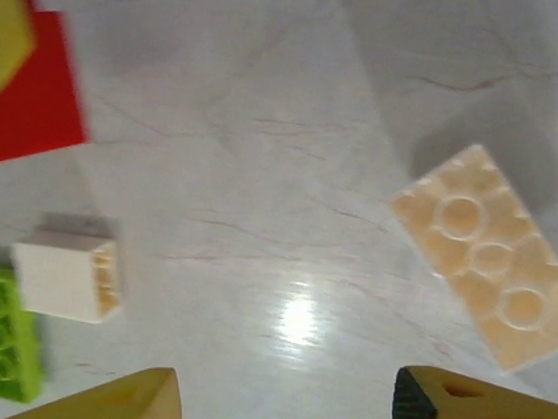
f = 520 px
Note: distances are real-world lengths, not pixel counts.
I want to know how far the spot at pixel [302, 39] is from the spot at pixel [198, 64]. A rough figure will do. 4 centimeters
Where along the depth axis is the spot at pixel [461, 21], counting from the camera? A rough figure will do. 15 centimeters
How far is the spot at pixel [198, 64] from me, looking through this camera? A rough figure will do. 18 centimeters
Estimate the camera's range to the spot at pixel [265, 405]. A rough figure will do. 22 centimeters
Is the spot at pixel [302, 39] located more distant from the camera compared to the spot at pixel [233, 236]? no
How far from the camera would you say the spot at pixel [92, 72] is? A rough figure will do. 20 centimeters
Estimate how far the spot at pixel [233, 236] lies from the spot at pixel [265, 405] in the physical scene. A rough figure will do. 7 centimeters
